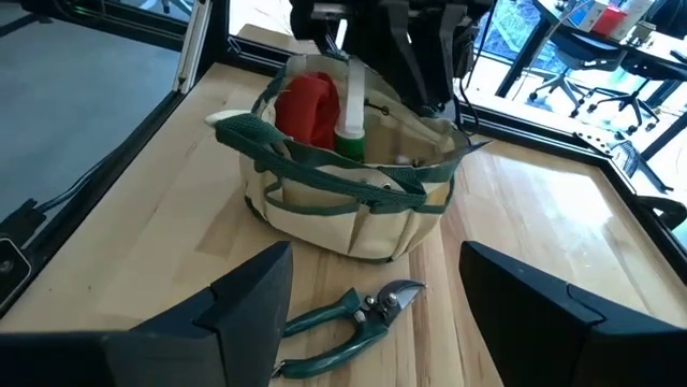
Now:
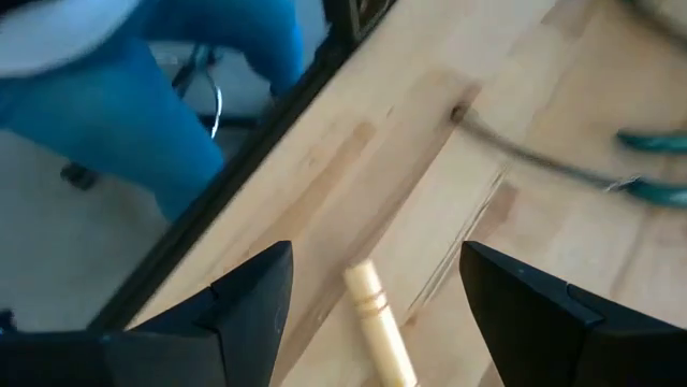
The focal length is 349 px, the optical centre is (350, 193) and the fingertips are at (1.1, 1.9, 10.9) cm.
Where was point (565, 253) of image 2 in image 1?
out of view
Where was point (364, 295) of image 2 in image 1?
out of view
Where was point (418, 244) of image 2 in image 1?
out of view
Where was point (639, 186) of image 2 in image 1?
[287, 369]
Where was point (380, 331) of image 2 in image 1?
out of view
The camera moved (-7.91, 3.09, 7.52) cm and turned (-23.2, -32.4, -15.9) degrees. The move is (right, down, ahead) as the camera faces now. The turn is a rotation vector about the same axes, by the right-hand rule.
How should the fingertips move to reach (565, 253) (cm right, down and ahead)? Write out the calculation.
Same point in image 1: out of view, so can't triangulate
Depth ≈ 20.5 cm
Right of the camera = (x − centre x) × depth ÷ focal length = (565 − 350) × 20.5 ÷ 349 = 12.6 cm
Down from the camera = (y − centre y) × depth ÷ focal length = (253 − 193) × 20.5 ÷ 349 = 3.5 cm
From the fingertips = (right, down, depth) − fingertips = (12.6, 3.5, 20.5) − (1.1, 1.9, 10.9) = (11.5, 1.6, 9.6) cm
Would closing now pinch that exact spot? no
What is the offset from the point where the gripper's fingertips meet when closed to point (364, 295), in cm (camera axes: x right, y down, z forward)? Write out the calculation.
Same point in image 1: out of view, so can't triangulate
Depth ≈ 18.4 cm
Right of the camera = (x − centre x) × depth ÷ focal length = (364 − 350) × 18.4 ÷ 349 = 0.7 cm
Down from the camera = (y − centre y) × depth ÷ focal length = (295 − 193) × 18.4 ÷ 349 = 5.4 cm
From the fingertips = (right, down, depth) − fingertips = (0.7, 5.4, 18.4) − (1.1, 1.9, 10.9) = (-0.4, 3.5, 7.5) cm
Would closing now pinch that exact spot? no
